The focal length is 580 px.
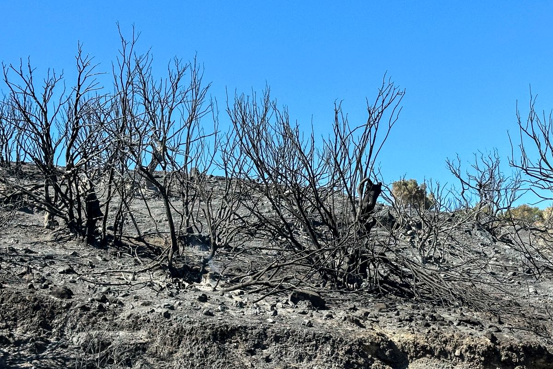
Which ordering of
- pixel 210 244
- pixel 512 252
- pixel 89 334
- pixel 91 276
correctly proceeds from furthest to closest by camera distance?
1. pixel 512 252
2. pixel 210 244
3. pixel 91 276
4. pixel 89 334

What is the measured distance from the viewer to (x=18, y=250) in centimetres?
742

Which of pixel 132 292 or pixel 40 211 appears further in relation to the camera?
pixel 40 211

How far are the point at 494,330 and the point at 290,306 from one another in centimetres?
224

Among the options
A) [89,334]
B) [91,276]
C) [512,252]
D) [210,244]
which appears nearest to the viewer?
[89,334]

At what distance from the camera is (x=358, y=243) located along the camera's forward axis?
717 centimetres

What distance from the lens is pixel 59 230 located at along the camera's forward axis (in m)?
8.09

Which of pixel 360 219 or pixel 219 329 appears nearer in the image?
pixel 219 329

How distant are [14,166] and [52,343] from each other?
6620 millimetres

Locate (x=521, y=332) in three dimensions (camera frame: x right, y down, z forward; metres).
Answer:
(2.72, 1.64, 6.43)

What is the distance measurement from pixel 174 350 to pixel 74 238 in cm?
321

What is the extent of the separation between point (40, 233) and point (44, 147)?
1.30m

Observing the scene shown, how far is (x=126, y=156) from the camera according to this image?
768cm

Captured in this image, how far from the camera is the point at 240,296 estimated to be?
685cm

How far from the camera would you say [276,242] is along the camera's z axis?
26.0 ft

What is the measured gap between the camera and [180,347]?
18.8 feet

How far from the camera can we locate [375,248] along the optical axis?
8555 millimetres

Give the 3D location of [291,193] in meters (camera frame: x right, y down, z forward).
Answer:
(0.21, 0.12, 7.98)

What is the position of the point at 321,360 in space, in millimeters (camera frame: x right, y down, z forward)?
(448, 1738, 5715)

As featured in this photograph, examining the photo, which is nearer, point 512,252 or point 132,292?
point 132,292

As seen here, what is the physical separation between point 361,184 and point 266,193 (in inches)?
48.7

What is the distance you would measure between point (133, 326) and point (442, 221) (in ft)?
20.2

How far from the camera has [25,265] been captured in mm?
6969
